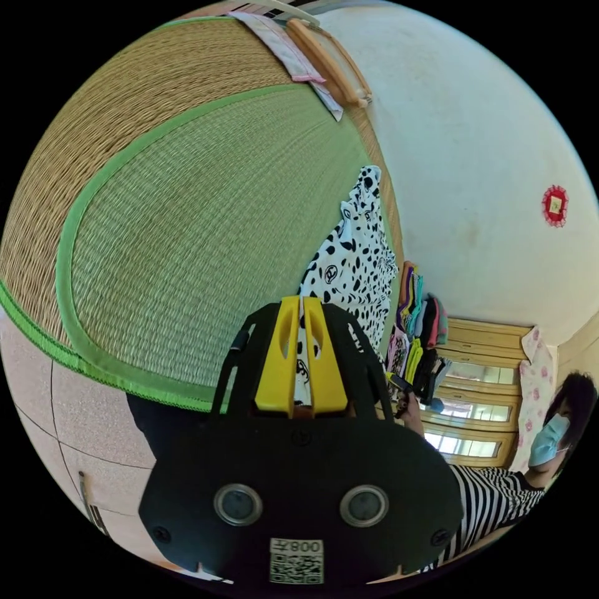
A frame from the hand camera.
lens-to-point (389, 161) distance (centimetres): 66.6
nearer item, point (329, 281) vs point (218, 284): point (218, 284)
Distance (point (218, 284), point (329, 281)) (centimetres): 21.4
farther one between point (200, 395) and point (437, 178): point (437, 178)
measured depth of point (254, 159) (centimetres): 16.8
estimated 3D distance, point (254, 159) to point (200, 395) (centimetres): 27.6
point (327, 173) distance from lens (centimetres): 30.0
